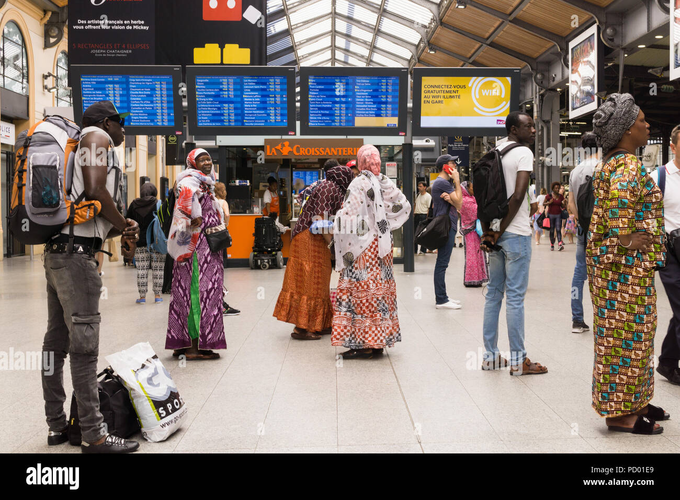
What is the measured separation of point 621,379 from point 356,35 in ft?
83.0

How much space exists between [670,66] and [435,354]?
7.90 meters

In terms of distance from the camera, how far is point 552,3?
15.9 metres

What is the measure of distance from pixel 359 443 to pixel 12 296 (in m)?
7.39

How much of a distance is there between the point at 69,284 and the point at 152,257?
5.85 m

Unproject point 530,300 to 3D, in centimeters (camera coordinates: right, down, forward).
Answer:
(236, 63, 774)

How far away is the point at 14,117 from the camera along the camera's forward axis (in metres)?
17.1

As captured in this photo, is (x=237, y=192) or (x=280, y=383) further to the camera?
(x=237, y=192)

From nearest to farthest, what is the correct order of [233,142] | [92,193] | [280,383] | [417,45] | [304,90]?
[92,193]
[280,383]
[304,90]
[233,142]
[417,45]

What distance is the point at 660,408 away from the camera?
3203 mm

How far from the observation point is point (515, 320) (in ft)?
13.9

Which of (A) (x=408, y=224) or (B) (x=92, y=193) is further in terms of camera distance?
(A) (x=408, y=224)

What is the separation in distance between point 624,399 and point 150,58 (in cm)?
987

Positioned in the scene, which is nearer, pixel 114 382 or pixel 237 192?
pixel 114 382

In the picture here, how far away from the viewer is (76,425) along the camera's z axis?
302 cm

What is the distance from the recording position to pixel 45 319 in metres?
6.81

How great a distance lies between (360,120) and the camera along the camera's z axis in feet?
34.1

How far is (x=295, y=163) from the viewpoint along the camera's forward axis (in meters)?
14.1

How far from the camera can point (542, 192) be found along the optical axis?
65.4 ft

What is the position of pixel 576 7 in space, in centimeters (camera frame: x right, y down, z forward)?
(583, -599, 1541)

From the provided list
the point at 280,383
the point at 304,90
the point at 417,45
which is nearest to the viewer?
the point at 280,383

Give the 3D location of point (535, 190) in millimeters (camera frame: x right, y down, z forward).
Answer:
(6961, -2134, 22250)

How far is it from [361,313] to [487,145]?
93.1 ft
